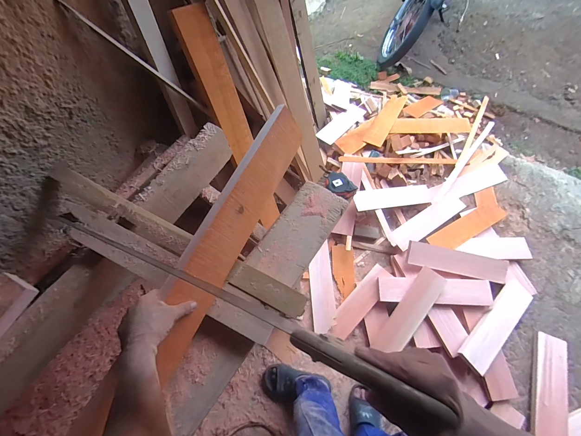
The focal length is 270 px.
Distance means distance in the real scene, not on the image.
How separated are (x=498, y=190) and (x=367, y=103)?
89.2cm

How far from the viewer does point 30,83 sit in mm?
632

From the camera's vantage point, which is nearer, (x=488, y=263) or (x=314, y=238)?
(x=314, y=238)

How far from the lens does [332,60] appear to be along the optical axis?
2058 mm

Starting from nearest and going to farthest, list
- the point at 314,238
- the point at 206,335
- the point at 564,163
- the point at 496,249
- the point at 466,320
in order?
the point at 206,335 < the point at 314,238 < the point at 466,320 < the point at 496,249 < the point at 564,163

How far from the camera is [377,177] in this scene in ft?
4.680

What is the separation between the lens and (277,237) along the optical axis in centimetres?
70.6

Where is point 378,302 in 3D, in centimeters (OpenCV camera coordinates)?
(40.6, 39.1, 124.1)

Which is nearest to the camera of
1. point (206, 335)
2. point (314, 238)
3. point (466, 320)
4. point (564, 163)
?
point (206, 335)

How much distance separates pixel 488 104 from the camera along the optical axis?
5.979ft

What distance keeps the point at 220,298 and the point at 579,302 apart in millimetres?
1665

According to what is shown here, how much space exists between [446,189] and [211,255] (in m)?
1.351

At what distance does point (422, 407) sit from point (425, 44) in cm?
245.3

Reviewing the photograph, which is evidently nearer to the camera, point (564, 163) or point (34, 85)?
point (34, 85)

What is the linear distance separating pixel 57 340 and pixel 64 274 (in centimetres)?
19.0

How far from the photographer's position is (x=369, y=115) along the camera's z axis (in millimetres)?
1672

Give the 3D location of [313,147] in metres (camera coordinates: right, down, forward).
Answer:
(0.100, -0.307, 1.174)

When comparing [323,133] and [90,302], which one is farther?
[323,133]

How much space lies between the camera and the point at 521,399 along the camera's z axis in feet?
3.615

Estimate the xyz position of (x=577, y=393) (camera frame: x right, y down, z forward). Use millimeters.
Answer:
(1198, 730, 1119)

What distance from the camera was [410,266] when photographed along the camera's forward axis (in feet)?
4.111

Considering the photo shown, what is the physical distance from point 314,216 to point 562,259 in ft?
4.765

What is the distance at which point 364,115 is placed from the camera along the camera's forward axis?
1645mm
